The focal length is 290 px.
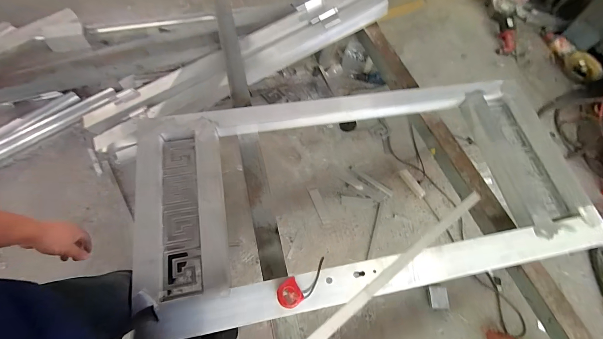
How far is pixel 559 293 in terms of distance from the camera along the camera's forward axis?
101.2cm

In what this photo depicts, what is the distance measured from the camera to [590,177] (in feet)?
5.697

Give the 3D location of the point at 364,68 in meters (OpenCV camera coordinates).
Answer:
(0.419, -0.674, 1.915)

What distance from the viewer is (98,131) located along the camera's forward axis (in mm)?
1478

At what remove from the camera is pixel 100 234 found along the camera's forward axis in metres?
1.359

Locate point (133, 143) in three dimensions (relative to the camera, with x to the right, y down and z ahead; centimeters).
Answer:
(-84.8, -13.0, 145.3)

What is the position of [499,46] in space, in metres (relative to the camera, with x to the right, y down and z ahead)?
(1.473, -0.914, 2.142)

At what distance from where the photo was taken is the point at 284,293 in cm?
79.0

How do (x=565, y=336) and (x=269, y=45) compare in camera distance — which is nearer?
(x=565, y=336)

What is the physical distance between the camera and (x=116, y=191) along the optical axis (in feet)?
4.748

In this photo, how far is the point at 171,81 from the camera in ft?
4.783

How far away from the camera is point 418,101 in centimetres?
116.5

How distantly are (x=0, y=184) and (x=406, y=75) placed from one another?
2.030 metres

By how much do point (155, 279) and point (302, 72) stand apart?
4.707 feet

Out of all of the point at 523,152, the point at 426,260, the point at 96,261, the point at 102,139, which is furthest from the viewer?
the point at 102,139

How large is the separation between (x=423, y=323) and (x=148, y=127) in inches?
55.50

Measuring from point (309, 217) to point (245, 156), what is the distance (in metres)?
0.571

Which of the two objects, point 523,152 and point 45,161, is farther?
point 45,161

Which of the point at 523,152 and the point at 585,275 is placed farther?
the point at 585,275

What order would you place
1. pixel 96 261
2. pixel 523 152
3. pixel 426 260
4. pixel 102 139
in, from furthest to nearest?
pixel 102 139
pixel 96 261
pixel 523 152
pixel 426 260

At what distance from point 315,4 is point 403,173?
1.003 metres

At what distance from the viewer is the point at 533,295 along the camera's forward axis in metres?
1.011

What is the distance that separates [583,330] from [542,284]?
0.592 feet
